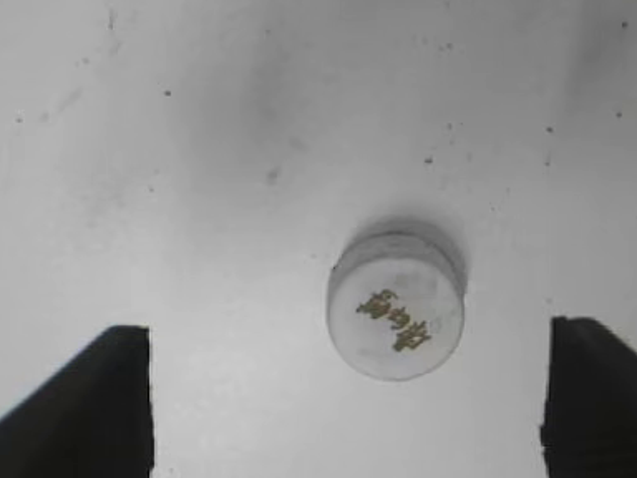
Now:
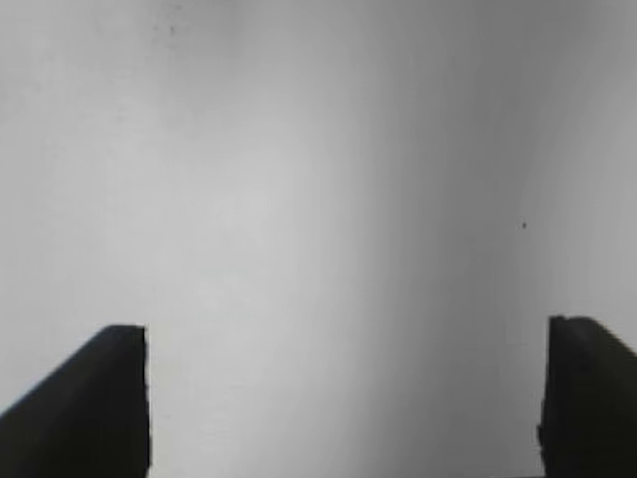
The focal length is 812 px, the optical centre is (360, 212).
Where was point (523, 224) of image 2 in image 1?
out of view
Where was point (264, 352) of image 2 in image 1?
out of view
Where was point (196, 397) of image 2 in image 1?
out of view
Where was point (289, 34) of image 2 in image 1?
out of view
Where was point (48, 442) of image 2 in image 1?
on the gripper
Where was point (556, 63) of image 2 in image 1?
out of view
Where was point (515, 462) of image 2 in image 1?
out of view
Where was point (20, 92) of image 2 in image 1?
[500, 322]
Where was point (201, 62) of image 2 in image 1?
out of view
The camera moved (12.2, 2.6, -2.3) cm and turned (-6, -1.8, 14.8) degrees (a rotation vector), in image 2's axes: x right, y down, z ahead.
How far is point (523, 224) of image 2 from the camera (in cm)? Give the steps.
In image 1: out of view, so can't triangulate
Depth by eye ≈ 22.0 cm
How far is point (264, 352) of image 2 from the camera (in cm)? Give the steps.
In image 1: out of view, so can't triangulate
Depth by eye ≈ 23.1 cm
